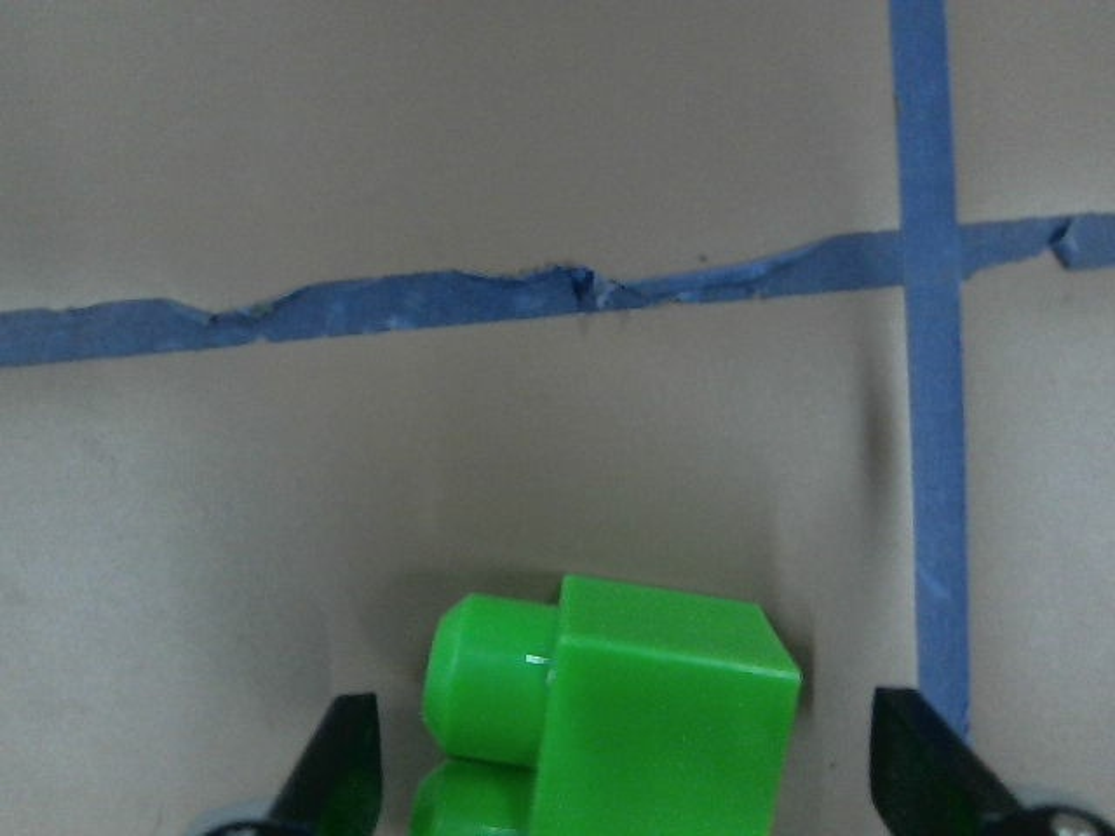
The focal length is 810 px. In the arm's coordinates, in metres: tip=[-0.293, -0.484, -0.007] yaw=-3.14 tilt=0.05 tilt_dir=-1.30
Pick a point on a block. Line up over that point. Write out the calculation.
Block: at (610, 714)
Spot straight below the gripper: (620, 709)
Offset right in the picture ≈ -0.003 m
Offset up in the picture ≈ 0.014 m
Picture right, in the arm's axes = (cos(yaw), sin(yaw)) = (cos(-3.14), sin(-3.14)) = (-1.000, -0.002)
Picture up, in the arm's axes = (-sin(yaw), cos(yaw)) = (0.002, -1.000)
Move = offset right · picture right + offset up · picture up = -0.003 · (-1.000, -0.002) + 0.014 · (0.002, -1.000) = (0.003, -0.014) m
New position = tip + move = (-0.293, -0.484) + (0.003, -0.014) = (-0.290, -0.498) m
Length of the move = √(0.003² + (-0.014)²) = 0.014 m
Lined up before the move (within 0.02 m)? 0.014 < 0.02, so yes
